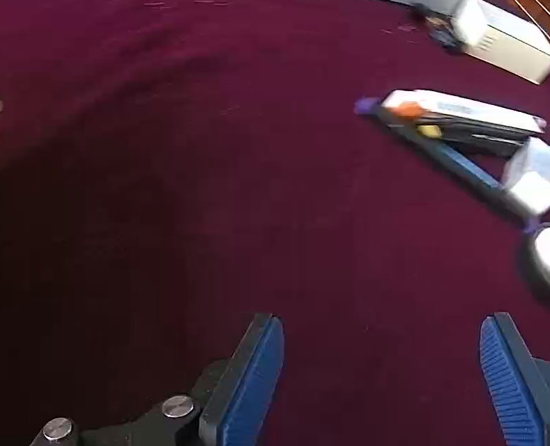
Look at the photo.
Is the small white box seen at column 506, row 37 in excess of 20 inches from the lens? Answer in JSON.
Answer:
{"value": false}
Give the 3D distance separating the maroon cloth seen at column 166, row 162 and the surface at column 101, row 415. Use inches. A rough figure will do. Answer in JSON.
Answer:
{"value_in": 5}
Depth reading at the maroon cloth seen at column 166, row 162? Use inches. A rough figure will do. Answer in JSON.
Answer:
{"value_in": 9}
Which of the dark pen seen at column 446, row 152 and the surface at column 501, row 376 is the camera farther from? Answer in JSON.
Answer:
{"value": "dark pen seen at column 446, row 152"}
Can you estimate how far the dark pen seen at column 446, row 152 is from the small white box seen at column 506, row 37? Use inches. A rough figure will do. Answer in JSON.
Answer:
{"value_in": 8}
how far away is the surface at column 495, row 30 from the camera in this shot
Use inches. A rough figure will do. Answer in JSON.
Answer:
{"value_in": 14}
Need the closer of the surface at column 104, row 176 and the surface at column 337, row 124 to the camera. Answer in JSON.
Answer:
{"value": "surface at column 104, row 176"}
